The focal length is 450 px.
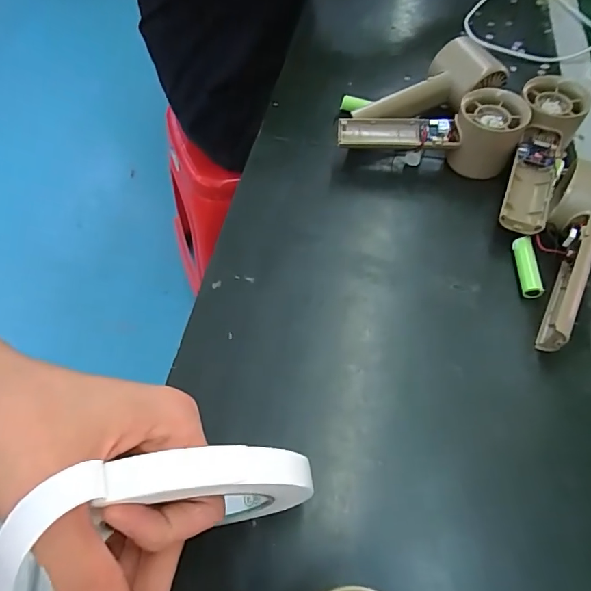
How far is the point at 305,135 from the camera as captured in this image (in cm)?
45.4

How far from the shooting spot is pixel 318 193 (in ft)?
1.355

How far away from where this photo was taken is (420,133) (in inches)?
15.86

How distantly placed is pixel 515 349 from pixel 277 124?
12.35 inches

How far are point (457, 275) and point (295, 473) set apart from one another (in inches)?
8.84

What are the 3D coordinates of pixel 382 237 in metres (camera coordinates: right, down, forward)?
(0.074, -0.049, 0.379)

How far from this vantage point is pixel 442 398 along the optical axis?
30.7cm

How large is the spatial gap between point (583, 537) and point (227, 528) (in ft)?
0.688

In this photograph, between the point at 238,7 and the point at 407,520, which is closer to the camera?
the point at 407,520

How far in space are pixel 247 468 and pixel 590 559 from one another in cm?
21.9

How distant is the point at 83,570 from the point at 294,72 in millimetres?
511

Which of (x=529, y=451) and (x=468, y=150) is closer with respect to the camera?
(x=529, y=451)

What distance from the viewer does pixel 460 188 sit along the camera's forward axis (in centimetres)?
41.1

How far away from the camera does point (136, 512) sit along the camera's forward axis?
0.573 feet

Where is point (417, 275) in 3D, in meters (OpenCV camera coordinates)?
(0.097, -0.016, 0.358)

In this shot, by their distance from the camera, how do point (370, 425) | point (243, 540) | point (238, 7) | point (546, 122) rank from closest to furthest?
point (243, 540) < point (370, 425) < point (546, 122) < point (238, 7)

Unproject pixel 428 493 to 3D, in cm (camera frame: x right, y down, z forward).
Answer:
(8.4, 12.4, 28.0)

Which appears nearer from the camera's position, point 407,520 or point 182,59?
point 407,520

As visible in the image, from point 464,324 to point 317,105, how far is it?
0.282 m

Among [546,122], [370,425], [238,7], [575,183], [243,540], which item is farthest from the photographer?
[238,7]

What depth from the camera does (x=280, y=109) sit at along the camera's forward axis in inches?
18.96

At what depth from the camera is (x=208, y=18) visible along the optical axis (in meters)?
0.619

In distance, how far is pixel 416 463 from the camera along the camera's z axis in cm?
28.9
